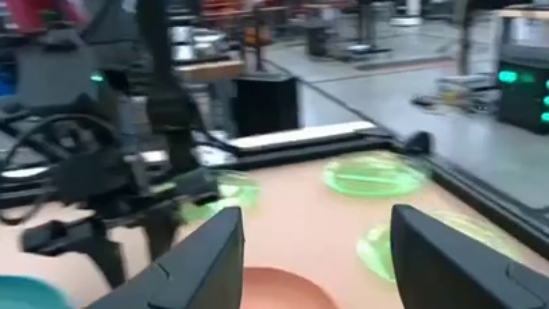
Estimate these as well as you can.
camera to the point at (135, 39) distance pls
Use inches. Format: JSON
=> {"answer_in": 17.7}
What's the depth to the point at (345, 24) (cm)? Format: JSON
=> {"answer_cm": 508.1}
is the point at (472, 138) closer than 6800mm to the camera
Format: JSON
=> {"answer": true}
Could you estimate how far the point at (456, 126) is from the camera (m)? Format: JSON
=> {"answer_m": 3.483}
